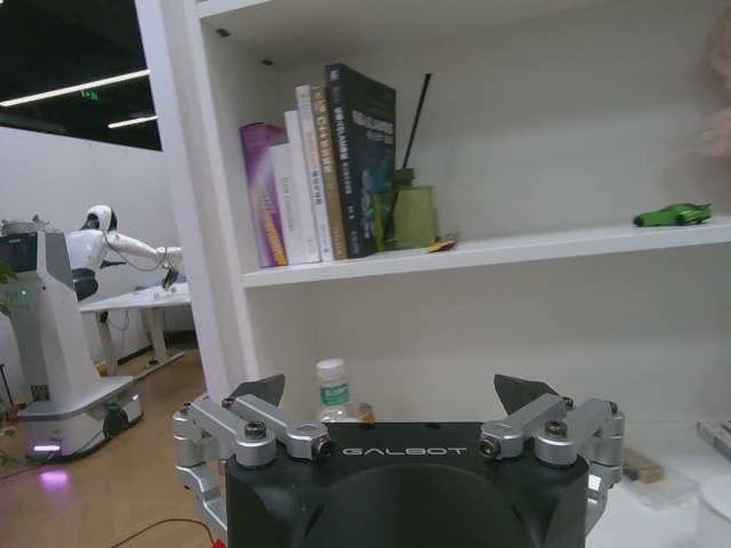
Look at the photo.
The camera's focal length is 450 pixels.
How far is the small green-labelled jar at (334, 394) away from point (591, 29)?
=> 66.7 centimeters.
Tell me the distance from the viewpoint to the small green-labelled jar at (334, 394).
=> 63.2 centimeters.
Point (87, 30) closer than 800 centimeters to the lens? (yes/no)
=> Yes.
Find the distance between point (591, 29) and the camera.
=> 67.4 centimeters.
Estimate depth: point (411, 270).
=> 55.6 centimeters.
